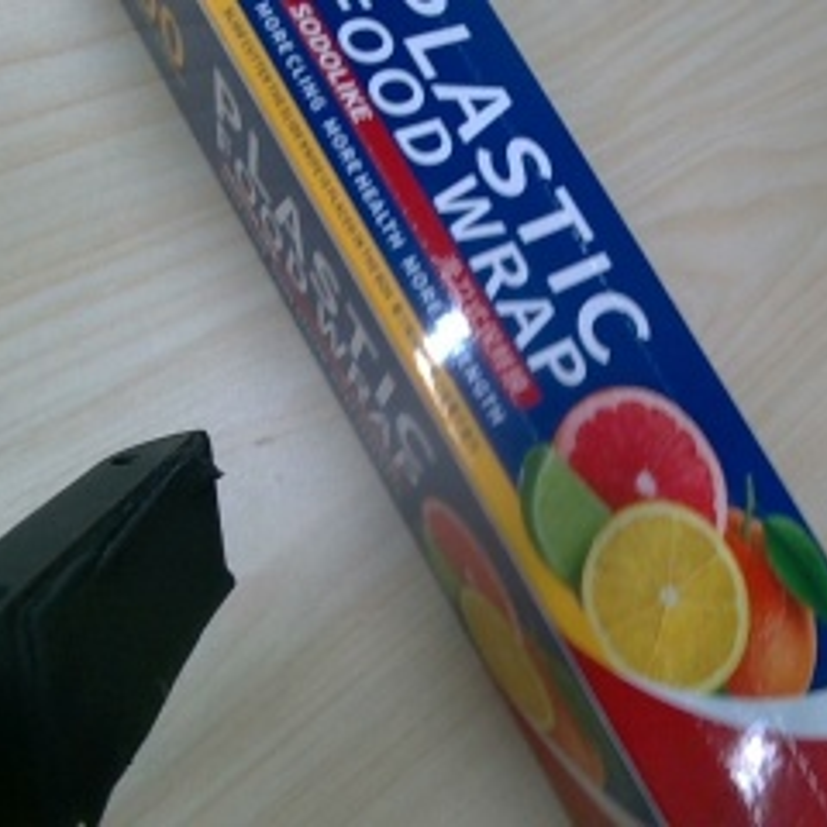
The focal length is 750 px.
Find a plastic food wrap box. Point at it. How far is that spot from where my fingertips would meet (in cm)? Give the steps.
Where the fingertips would meet: pixel (546, 463), depth ≈ 11.4 cm
Plastic food wrap box: pixel (711, 708), depth ≈ 11.9 cm
Forward = object depth - fingertip depth = 11.9 - 11.4 = 0.5 cm
Right of the fingertips ≈ 2.7 cm
Down from the fingertips ≈ 3.9 cm
Distance = √(forward² + right² + down²) = √(0.5² + 2.7² + 3.9²) = 4.8 cm
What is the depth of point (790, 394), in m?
0.20
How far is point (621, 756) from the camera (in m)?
0.12
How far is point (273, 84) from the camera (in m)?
0.13
